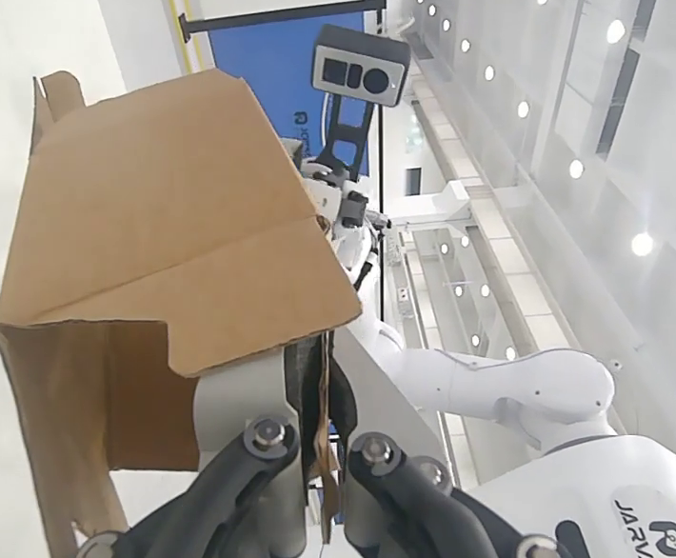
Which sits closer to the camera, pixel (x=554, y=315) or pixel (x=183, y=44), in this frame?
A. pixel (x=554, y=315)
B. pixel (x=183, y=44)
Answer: B. pixel (x=183, y=44)
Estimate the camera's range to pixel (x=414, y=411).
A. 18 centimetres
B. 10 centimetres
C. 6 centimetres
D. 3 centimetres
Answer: B. 10 centimetres
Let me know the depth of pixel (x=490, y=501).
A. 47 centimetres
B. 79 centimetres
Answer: A. 47 centimetres
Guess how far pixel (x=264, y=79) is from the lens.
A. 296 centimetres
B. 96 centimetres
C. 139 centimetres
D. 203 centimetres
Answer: A. 296 centimetres
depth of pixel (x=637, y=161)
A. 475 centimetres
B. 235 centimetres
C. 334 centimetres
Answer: A. 475 centimetres
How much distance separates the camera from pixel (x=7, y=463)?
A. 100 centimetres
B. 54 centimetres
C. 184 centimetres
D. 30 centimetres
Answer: D. 30 centimetres
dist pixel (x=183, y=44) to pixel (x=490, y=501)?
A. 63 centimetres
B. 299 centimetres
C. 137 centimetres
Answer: B. 299 centimetres
